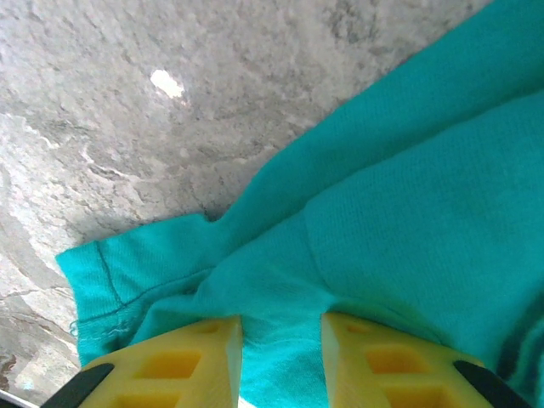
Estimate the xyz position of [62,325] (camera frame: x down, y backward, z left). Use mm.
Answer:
(43, -117, 76)

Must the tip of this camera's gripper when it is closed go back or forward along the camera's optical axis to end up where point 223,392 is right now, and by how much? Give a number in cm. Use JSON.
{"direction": "back", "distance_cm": 2.6}

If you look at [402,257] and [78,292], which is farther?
[78,292]

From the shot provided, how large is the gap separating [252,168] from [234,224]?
1.3cm

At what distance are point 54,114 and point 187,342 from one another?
56 millimetres

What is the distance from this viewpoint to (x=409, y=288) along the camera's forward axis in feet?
0.212

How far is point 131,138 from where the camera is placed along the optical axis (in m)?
0.070

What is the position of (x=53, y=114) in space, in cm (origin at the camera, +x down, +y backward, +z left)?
(-1.9, -6.9, 4.6)

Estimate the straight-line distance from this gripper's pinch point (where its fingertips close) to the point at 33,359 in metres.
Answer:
0.113

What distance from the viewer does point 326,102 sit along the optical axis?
59 mm

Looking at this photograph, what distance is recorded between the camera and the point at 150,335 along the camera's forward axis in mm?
87

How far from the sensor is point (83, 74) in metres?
0.063

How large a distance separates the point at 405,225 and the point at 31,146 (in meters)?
0.082

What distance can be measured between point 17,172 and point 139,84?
0.043 metres

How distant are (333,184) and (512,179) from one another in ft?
0.098

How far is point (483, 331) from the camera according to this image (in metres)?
0.071

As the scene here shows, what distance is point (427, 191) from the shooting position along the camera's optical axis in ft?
0.189

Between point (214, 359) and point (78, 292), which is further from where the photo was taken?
point (78, 292)

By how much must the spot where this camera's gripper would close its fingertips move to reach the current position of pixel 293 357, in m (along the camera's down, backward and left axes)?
(0.010, -0.004, -0.004)

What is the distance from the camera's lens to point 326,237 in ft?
0.212

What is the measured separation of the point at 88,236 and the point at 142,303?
0.023 metres

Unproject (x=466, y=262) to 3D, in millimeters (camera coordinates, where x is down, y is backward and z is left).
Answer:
(11, -61, -35)

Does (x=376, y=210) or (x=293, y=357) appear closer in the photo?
(x=376, y=210)

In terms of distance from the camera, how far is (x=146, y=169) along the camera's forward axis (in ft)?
0.241

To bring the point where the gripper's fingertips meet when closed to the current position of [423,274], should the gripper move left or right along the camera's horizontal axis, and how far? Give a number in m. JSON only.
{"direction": "right", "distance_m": 0.027}
